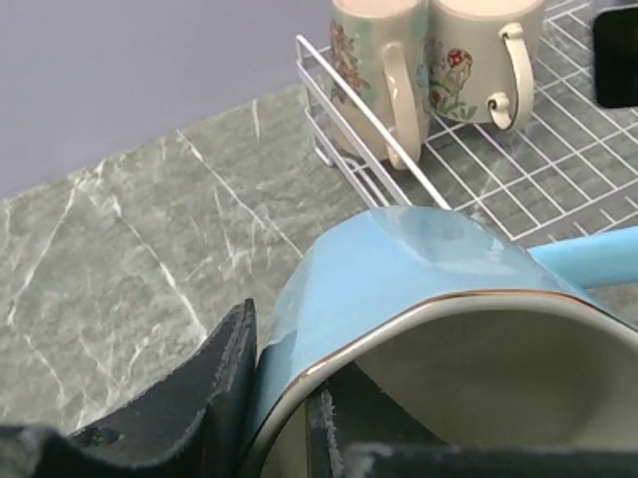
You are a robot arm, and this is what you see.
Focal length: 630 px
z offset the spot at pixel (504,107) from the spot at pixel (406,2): 9 centimetres
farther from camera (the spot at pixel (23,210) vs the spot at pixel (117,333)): The spot at pixel (23,210)
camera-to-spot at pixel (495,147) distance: 63 centimetres
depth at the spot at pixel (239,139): 67 centimetres
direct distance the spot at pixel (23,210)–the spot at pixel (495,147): 48 centimetres
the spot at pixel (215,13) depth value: 62 centimetres
